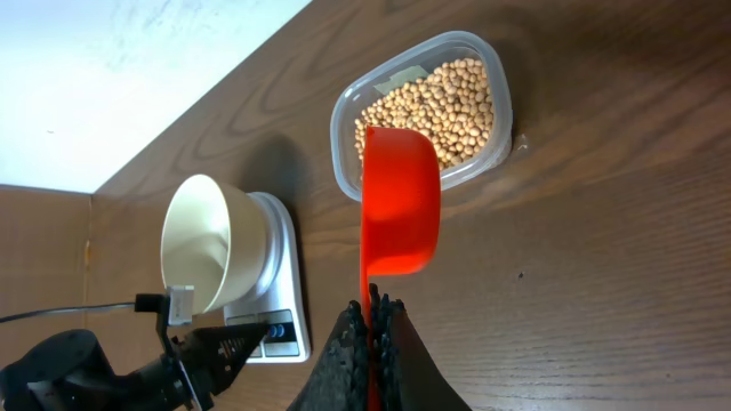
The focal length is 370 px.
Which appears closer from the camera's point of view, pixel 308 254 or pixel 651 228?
pixel 651 228

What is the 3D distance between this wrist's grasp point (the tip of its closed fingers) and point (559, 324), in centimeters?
24.3

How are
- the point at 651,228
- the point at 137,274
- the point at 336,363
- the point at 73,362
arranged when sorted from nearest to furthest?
the point at 336,363 → the point at 651,228 → the point at 73,362 → the point at 137,274

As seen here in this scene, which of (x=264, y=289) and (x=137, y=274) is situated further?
(x=137, y=274)

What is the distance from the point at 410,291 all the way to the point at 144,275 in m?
0.643

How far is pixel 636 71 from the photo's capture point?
0.264m

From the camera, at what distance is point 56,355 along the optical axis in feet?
1.041

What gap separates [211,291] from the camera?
0.480 meters

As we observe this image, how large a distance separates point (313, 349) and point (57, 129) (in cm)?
69.0

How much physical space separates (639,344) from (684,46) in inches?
8.03

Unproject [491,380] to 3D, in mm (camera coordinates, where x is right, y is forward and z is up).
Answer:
(107, 304, -146)

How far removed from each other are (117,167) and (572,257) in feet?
3.288

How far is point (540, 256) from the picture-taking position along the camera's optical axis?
29.1 centimetres

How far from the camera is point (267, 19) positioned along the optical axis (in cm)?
53.3

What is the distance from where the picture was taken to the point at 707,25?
0.798 feet

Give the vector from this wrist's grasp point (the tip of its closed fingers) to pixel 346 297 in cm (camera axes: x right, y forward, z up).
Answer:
(-1.7, 31.8, -6.9)

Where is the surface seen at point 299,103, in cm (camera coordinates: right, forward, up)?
(-8.4, 50.1, 13.6)

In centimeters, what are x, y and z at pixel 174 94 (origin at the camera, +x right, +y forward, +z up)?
(-33.9, 66.5, 19.8)

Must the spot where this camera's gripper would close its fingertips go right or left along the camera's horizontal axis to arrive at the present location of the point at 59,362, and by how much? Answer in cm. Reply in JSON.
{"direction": "left", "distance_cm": 25.5}

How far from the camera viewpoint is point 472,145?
28.0cm

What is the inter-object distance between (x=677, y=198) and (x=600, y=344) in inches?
4.42

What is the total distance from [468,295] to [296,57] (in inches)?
15.40

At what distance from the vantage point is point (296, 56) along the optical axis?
518mm

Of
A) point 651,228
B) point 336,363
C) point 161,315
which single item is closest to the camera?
point 336,363

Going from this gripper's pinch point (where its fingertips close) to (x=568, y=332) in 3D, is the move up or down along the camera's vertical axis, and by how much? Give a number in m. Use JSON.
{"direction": "down", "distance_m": 0.061}

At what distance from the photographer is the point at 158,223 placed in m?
0.747

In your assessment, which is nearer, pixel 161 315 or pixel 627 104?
pixel 627 104
